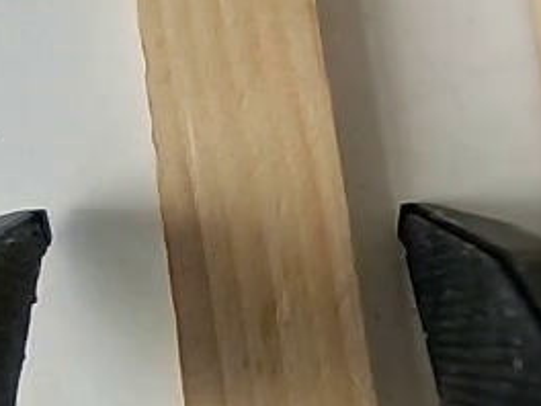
The point at column 470, row 269 or the point at column 509, row 1, farther from camera? Reply in plain English.

Out of the point at column 470, row 269 and the point at column 509, row 1, the one further from the camera is the point at column 509, row 1.

So how far away from us is the point at column 193, row 156 in this picture? No need to be exact. Reply in plain English.

The distance between the lens and the point at column 193, row 156 is 9 centimeters.

Depth reading at the short crossbar near column 236, row 62? No need to be exact. Reply in plain English.

The short crossbar near column 236, row 62 has a depth from the camera of 10 centimeters.

